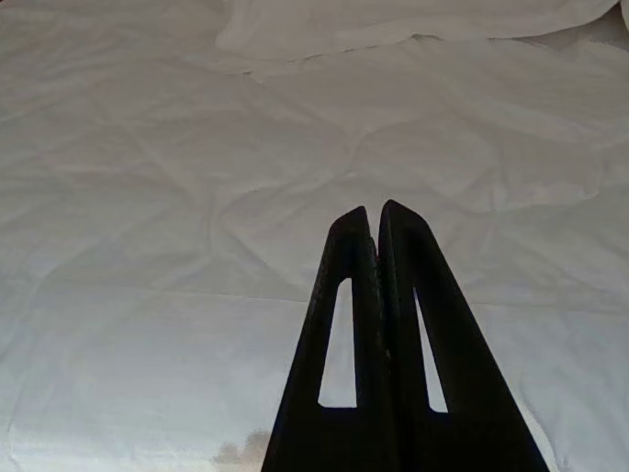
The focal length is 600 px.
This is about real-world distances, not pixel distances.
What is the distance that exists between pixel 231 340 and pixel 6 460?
20.6cm

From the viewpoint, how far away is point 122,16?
1.02 meters

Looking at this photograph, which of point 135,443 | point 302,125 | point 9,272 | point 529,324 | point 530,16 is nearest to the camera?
point 135,443

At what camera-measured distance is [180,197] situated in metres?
0.67

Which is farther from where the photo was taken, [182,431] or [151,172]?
[151,172]

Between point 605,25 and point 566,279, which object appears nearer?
point 566,279

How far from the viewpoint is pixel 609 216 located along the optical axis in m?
0.63

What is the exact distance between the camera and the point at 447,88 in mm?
829

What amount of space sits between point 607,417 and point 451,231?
23.0 cm

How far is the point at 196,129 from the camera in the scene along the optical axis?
77.1 cm

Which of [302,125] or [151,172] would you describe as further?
[302,125]

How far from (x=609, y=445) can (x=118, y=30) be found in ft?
2.96

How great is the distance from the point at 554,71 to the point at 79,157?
0.65 metres

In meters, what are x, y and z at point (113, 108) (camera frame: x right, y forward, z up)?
(-0.268, 0.808, 0.169)

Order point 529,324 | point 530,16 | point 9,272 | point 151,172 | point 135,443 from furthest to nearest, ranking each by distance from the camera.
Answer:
point 530,16 > point 151,172 > point 9,272 > point 529,324 > point 135,443

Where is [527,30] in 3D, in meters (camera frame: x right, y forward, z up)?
(0.324, 0.910, 0.311)

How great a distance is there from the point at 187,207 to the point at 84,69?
37.0 cm

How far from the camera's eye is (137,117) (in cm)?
79.3

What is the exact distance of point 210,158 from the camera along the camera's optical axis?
2.385 feet

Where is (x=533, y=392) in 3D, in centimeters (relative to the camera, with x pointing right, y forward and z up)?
(17.8, 47.8, -12.7)

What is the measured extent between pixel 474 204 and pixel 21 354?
1.544 feet

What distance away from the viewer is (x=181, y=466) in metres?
0.47

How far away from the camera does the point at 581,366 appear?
1.623 feet
